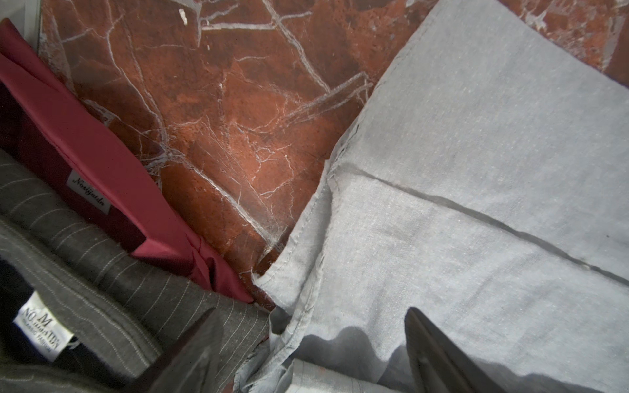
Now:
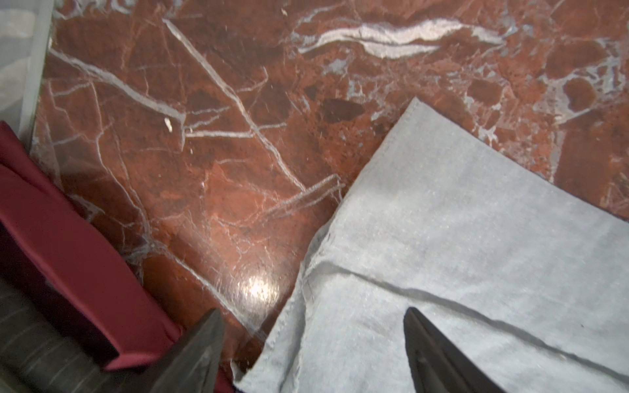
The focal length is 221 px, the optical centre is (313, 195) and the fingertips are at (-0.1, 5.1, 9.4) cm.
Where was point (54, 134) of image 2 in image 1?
[62, 29]
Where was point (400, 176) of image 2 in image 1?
[436, 67]
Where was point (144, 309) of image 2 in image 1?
[166, 212]
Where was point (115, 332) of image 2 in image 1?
[140, 219]
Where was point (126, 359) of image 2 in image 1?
[153, 245]
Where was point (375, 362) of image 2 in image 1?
[395, 268]
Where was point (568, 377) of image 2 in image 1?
[588, 289]
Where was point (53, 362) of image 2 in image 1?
[83, 239]
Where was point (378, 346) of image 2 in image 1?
[399, 252]
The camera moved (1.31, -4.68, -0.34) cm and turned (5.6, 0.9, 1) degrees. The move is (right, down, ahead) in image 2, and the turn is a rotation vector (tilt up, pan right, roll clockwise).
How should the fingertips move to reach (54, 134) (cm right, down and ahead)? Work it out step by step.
In image 1: (62, 29)
Lens distortion: small, but non-square pixels can throw off triangulation
Depth by eye ≈ 16.4 cm
Right of the camera ≈ -19.2 cm
Down from the camera ≈ -4.3 cm
From the fingertips = (right, down, depth) − fingertips = (-19.2, -4.3, 16.4) − (-0.1, 5.1, 9.4) = (-19.1, -9.4, 7.0) cm
If I closed now, would that point be between the fingertips? no
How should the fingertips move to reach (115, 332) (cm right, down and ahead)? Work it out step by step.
In image 1: (140, 219)
Lens distortion: small, but non-square pixels can throw off triangulation
Depth by eye ≈ 12.6 cm
Right of the camera ≈ -11.3 cm
Down from the camera ≈ 7.3 cm
From the fingertips = (right, down, depth) − fingertips = (-11.3, 7.3, 12.6) − (-0.1, 5.1, 9.4) = (-11.2, 2.2, 3.2) cm
If I closed now, would that point be between the fingertips? no
